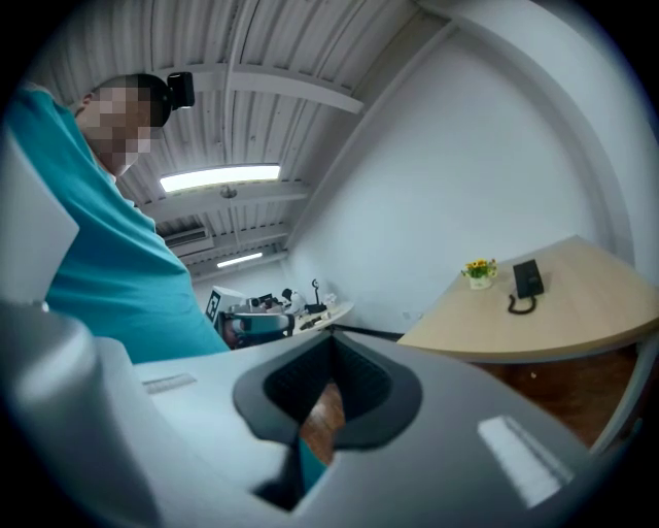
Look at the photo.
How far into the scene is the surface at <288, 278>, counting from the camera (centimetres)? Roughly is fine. ~444 cm
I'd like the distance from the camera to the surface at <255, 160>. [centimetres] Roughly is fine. ~177 cm
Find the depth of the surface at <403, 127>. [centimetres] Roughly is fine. ~111 cm
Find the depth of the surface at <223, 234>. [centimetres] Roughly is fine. ~319 cm
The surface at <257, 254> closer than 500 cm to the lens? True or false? true
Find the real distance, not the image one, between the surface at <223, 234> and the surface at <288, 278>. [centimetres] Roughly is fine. ~211 cm
